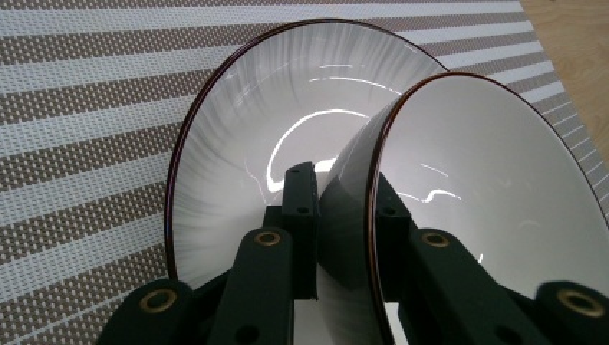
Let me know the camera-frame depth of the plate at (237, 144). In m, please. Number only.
0.13
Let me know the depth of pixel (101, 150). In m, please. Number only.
0.12
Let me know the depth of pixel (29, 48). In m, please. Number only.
0.12
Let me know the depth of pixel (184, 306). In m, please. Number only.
0.06
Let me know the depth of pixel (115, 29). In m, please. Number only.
0.13
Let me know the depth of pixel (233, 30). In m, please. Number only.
0.16
